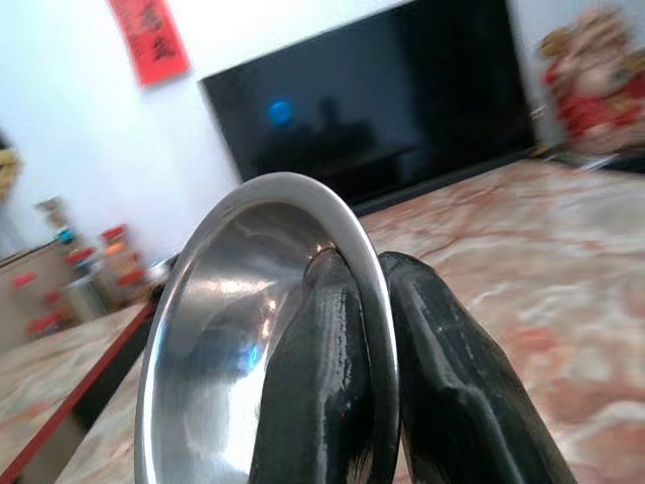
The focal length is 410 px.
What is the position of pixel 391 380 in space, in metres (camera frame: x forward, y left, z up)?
(0.069, -0.012, -0.024)

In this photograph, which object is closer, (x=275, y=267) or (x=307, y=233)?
(x=307, y=233)

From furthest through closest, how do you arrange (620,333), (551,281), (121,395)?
(121,395)
(551,281)
(620,333)

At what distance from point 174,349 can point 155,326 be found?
11 millimetres

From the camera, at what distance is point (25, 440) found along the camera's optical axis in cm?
56.0

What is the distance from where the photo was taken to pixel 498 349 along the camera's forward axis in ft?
0.211

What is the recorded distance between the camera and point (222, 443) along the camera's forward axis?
14.2 cm

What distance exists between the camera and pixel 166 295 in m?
0.156

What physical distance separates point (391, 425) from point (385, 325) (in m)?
0.016

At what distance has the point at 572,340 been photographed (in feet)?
1.181

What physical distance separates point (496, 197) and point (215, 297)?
2.556ft

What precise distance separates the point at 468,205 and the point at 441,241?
0.629 feet

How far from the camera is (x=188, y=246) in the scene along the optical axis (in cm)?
15.7

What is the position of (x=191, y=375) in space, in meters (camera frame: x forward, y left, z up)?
(0.151, 0.048, -0.051)

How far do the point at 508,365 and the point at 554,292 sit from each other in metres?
0.436

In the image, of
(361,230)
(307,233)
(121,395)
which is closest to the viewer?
(361,230)

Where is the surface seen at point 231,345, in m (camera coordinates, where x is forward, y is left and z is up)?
(0.155, 0.034, -0.040)

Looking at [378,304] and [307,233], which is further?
[307,233]

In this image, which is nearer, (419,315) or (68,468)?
(419,315)

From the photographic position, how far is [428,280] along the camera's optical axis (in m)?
0.077

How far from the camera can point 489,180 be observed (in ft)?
3.047

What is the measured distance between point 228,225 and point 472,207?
744 mm

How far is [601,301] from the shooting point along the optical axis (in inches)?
15.56
